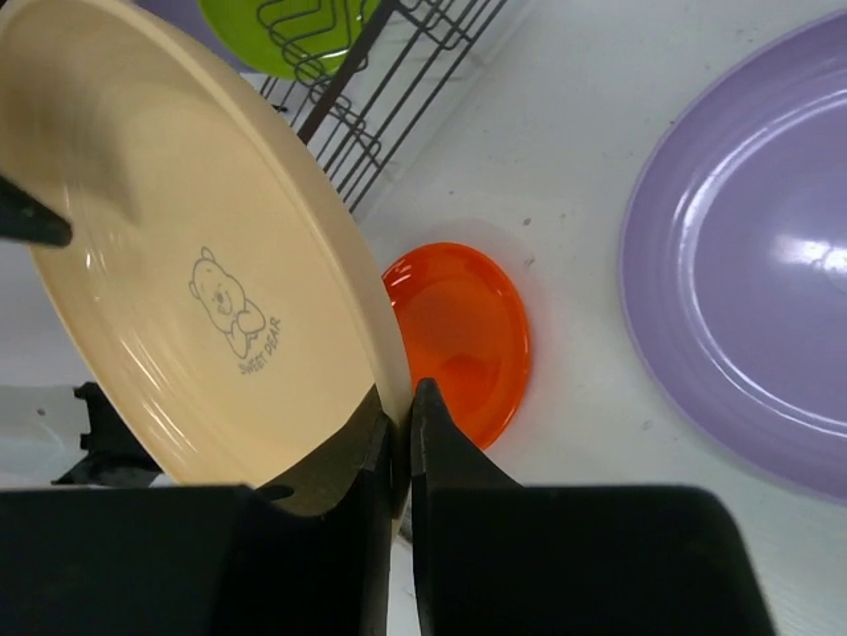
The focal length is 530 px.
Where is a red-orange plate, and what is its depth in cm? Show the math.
Position in the image: (457, 305)
Opposite edges: (438, 244), (496, 437)
Size in pixels = √((496 - 438)² + (437 - 244)²) = 202 px
Real size ≈ 13.7 cm
Depth = focal length × real size / size in pixels = 530 × 13.7 / 202 = 35.9 cm
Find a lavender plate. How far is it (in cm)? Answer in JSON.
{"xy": [733, 241], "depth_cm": 24.0}
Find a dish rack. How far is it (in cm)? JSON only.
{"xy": [410, 72], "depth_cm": 42.0}
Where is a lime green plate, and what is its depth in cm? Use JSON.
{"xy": [315, 32], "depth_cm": 43.1}
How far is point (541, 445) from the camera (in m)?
0.317
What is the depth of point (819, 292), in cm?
21.9
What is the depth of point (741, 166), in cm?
23.9
